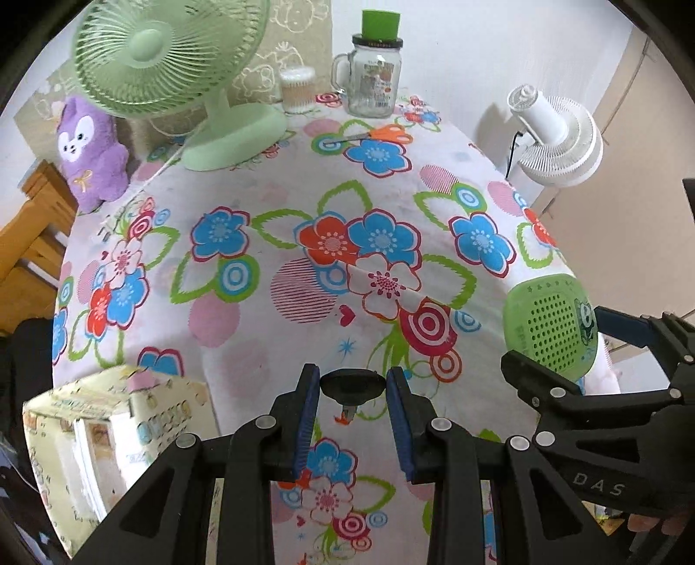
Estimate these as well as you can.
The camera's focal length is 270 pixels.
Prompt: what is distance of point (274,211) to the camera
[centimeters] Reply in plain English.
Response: Measured from the camera, point (274,211) is 27.0 centimetres away.

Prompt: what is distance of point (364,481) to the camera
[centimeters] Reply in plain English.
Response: Measured from the camera, point (364,481) is 17.7 centimetres away.

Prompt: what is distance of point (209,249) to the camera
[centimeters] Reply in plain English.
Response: Measured from the camera, point (209,249) is 25.0 centimetres away.

